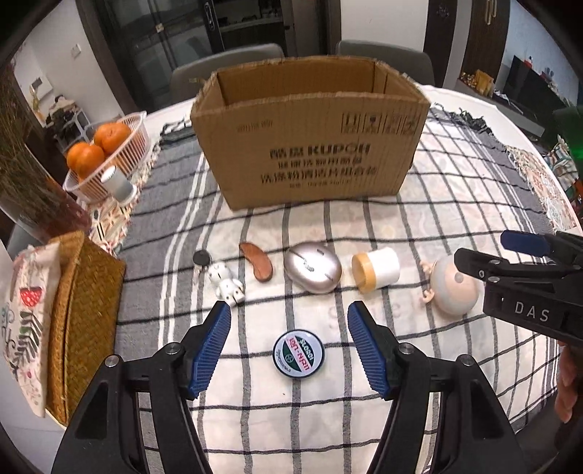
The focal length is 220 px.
The estimated width of the silver mouse is 6.1 centimetres.
The camera is separated from the cardboard box by 18.3 centimetres.
The checked cloth at (258, 420) sits 17.6 centimetres from the camera.
